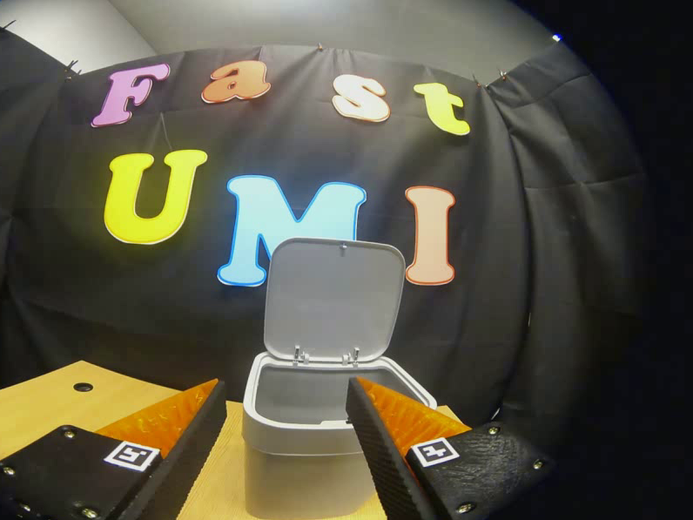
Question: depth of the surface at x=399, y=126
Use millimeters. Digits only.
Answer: 755

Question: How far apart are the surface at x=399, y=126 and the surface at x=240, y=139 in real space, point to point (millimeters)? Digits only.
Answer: 469

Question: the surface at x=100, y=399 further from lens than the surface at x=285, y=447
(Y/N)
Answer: Y

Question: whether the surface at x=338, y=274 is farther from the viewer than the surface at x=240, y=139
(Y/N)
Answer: N

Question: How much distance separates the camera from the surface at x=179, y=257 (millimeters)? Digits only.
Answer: 578

